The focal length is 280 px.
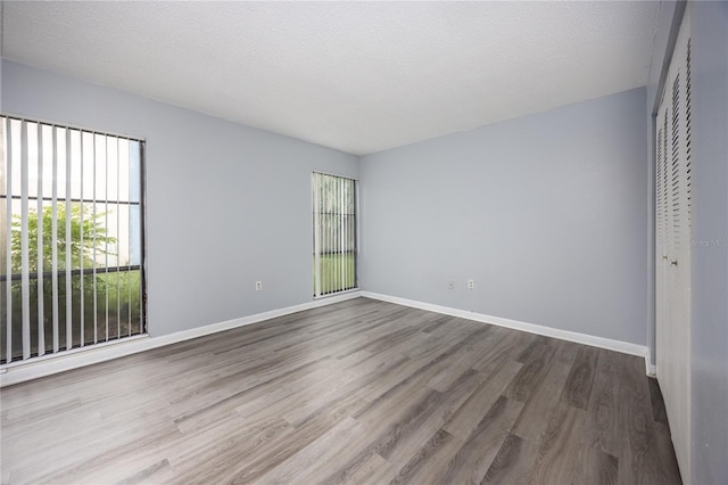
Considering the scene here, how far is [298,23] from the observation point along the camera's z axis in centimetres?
191

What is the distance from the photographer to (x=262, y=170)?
13.0 feet

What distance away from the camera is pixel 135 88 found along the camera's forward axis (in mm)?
2791

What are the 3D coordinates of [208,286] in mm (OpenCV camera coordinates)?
(-1901, 536, 3471)

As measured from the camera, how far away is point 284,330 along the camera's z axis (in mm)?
3561

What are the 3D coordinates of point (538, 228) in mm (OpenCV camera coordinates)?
(2092, -170, 3396)

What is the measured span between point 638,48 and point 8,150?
16.7 feet

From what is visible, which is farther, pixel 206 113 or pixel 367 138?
pixel 367 138

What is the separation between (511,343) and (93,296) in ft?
14.1

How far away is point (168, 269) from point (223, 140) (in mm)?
1680

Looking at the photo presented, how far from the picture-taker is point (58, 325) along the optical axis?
8.40ft

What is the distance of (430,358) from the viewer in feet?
9.07

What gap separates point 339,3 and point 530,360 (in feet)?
10.7

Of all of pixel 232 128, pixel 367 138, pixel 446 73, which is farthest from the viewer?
pixel 367 138

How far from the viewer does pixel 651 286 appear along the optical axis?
242 cm

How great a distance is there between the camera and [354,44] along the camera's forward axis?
2.13m

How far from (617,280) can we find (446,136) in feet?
8.96

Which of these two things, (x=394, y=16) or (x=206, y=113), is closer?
(x=394, y=16)

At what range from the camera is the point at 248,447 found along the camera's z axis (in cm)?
162

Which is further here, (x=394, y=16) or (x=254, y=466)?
(x=394, y=16)

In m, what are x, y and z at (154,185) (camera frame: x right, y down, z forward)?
(-2.26, -0.62, 3.05)

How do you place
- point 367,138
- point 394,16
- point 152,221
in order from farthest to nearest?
point 367,138 > point 152,221 > point 394,16

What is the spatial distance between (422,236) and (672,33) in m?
3.28
